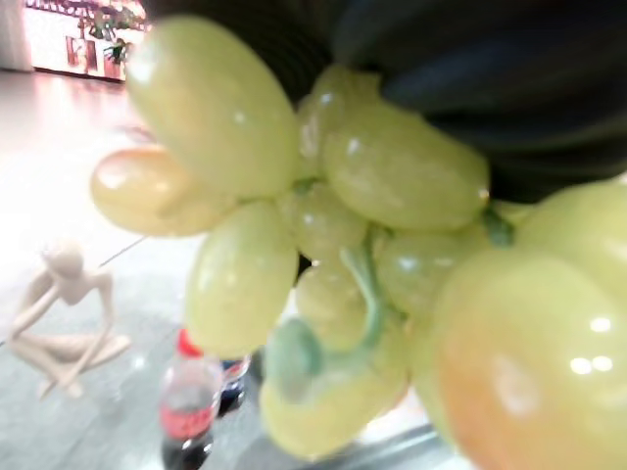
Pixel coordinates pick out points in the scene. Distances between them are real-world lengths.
<question>What's the length of the vector from point (278,232) to point (189,304)? Reply in plain English.</question>
<answer>Around 0.030 metres, point to point.</answer>
<question>Measured from the camera, is point (190,404) farther than point (605,372)? Answer yes or no.</question>
<answer>Yes.</answer>
<question>Find the depth of point (189,304). Reply in plain English.</question>
<answer>Somewhere near 0.080 metres.</answer>
<question>Estimate the distance from the camera to point (295,226). Reply in plain English.</question>
<answer>That's 0.080 metres.</answer>
<question>Tell me how far it is between point (300,198) and point (605,372). Reply in plain English.</question>
<answer>About 0.066 metres.</answer>
<question>What distance separates point (300,198) from the camera? Reply in plain English.</question>
<answer>Close to 0.079 metres.</answer>
<question>depth from camera for point (197,134)
Reply in plain English.</question>
<answer>About 0.063 metres from the camera.</answer>
<question>Is point (278,232) less than 0.1 metres from the camera? Answer yes or no.</question>
<answer>Yes.</answer>
